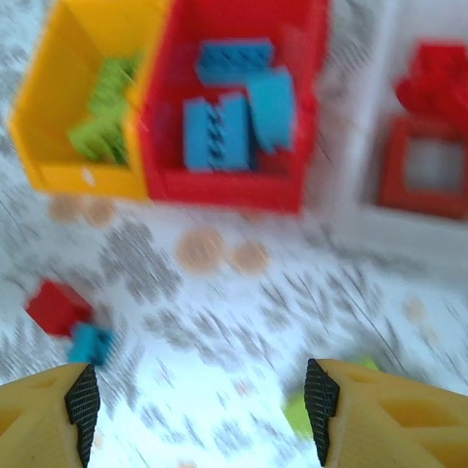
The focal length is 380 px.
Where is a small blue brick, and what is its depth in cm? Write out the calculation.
Position in the image: (91, 340)
Edge pixels: (73, 342), (109, 347)
Size in pixels = sqrt((109 - 73)**2 + (347 - 342)**2) = 36 px
True size ~ 2.9 cm
Distance from the camera = focal length * true size / size in pixels = 380 * 2.9 / 36 = 30.6 cm
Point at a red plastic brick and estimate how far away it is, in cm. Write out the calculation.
Position in the image: (56, 307)
Edge pixels: (41, 326), (75, 292)
Size in pixels = sqrt((75 - 41)**2 + (326 - 292)**2) = 48 px
True size ~ 3.8 cm
Distance from the camera = focal length * true size / size in pixels = 380 * 3.8 / 48 = 30.1 cm
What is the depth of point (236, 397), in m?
0.27
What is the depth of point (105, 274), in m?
0.33
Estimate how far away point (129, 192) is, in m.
0.31
